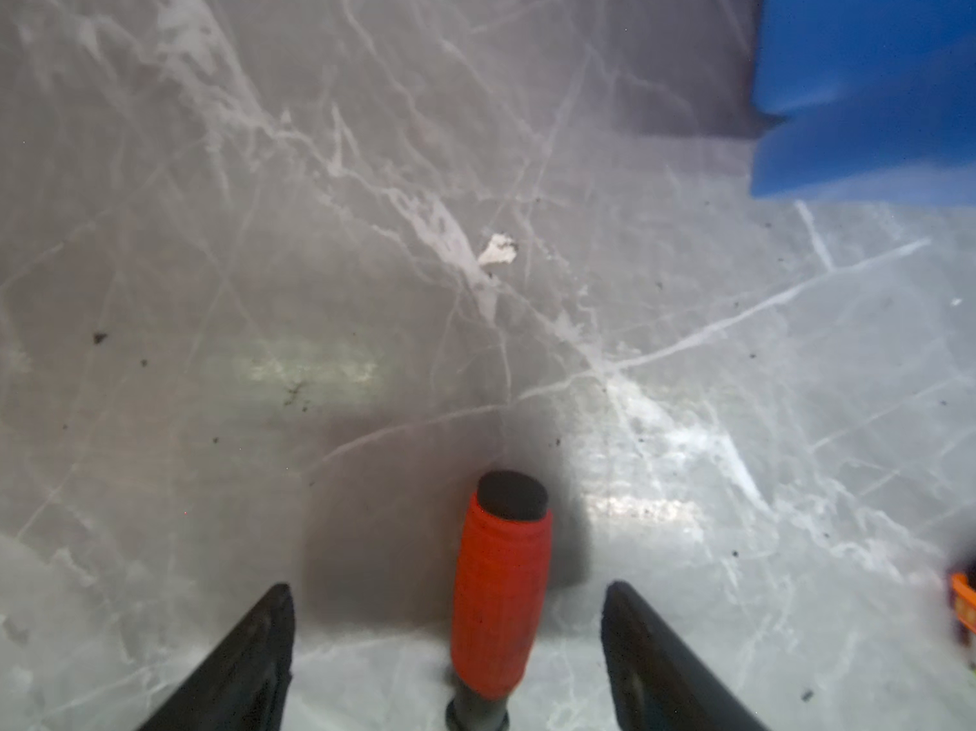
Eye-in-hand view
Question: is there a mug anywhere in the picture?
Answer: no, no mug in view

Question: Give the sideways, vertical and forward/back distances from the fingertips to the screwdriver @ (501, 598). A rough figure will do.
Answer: Right: 1 cm / up: 1 cm / back: 0 cm

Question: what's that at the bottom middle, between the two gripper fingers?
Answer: it's a tool with a red handle and a black end, probably a screwdriver.

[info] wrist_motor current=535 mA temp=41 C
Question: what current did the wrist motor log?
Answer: the wrist motor logged a current of 535 mA.

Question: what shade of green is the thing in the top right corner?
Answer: it's blue, not green

